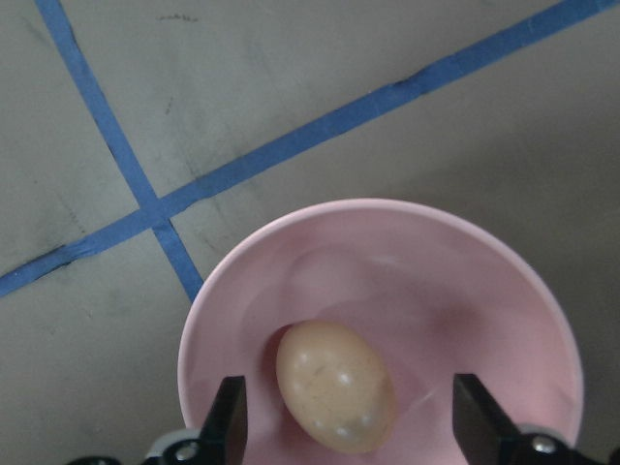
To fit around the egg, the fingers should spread 56 millimeters.
